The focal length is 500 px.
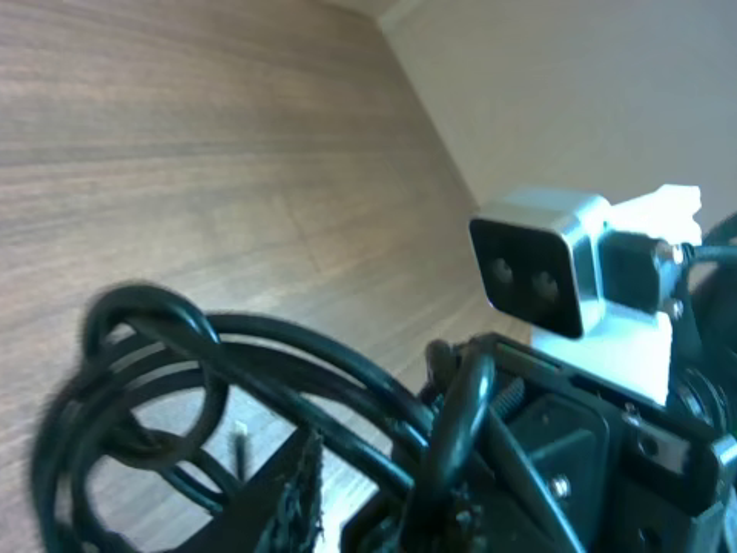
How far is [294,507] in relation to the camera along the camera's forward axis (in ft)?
0.247

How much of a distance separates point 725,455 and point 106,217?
0.374 metres

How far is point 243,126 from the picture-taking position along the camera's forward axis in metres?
0.507

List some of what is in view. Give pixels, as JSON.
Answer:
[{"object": "cables", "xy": [169, 386]}]

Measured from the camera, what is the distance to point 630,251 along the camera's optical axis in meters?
0.136

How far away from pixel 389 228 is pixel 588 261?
49.6 cm

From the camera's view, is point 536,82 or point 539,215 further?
point 536,82

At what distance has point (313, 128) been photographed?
59.8cm

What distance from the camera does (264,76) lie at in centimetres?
57.0

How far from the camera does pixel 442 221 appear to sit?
0.757 metres

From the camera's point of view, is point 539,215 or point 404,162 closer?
point 539,215

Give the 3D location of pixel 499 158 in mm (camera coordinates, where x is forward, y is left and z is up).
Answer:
(861, -229, 204)

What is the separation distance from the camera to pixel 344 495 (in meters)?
0.409

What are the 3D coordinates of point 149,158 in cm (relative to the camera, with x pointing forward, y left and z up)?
(40.4, 17.6, 9.5)

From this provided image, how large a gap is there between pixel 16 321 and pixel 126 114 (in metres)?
0.195

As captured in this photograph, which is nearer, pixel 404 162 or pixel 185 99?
pixel 185 99

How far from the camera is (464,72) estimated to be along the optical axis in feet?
2.803

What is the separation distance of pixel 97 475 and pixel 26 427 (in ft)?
0.152
